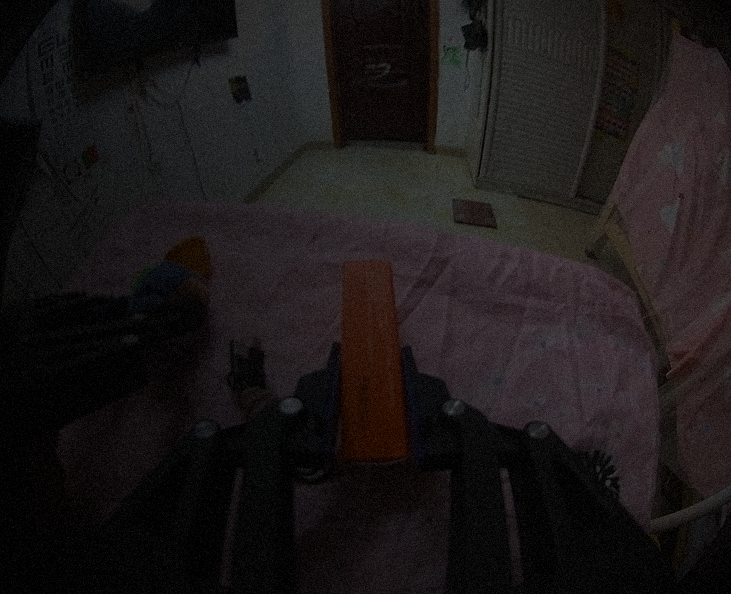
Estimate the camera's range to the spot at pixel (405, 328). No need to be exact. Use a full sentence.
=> In camera coordinates, the spot at pixel (405, 328) has a depth of 15 cm.
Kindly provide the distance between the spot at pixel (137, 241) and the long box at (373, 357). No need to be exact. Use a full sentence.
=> The distance of the spot at pixel (137, 241) from the long box at (373, 357) is about 29 cm.
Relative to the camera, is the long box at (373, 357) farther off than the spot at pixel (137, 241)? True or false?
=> false
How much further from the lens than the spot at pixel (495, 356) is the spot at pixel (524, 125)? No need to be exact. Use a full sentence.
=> From the viewpoint, the spot at pixel (524, 125) is farther than the spot at pixel (495, 356) by approximately 120 cm.
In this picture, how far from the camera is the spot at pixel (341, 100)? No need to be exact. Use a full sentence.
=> In this image, the depth of the spot at pixel (341, 100) is roughly 202 cm.
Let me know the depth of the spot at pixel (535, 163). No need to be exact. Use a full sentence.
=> The spot at pixel (535, 163) is at a depth of 150 cm.
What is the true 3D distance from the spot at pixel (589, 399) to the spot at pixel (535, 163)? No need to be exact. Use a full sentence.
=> The actual distance between the spot at pixel (589, 399) and the spot at pixel (535, 163) is close to 192 cm.
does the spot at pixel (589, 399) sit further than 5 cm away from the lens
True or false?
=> true
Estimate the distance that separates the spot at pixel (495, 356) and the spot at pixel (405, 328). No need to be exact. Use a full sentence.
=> Measured in 3D, the distance from the spot at pixel (495, 356) to the spot at pixel (405, 328) is 5 cm.
